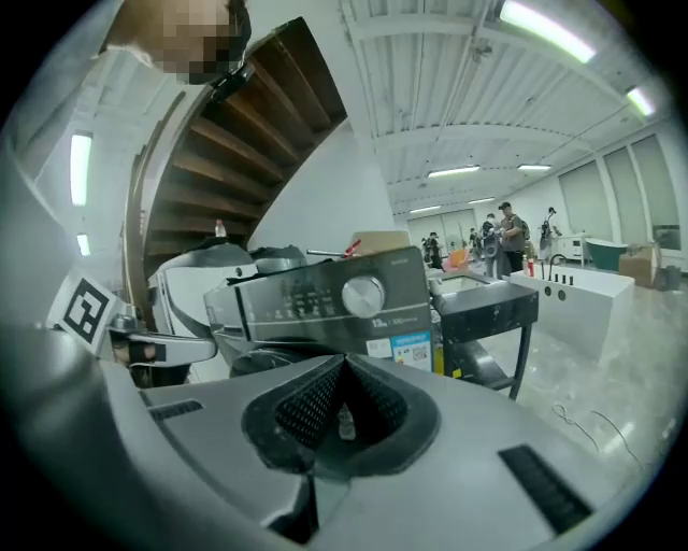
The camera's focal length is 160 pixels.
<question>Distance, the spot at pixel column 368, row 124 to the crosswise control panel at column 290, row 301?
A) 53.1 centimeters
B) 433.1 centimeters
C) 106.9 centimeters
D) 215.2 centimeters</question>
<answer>D) 215.2 centimeters</answer>
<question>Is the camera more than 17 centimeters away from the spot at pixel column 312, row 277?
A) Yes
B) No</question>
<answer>A) Yes</answer>
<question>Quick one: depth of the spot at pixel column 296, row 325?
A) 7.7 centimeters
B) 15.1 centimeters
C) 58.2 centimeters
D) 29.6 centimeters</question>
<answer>D) 29.6 centimeters</answer>
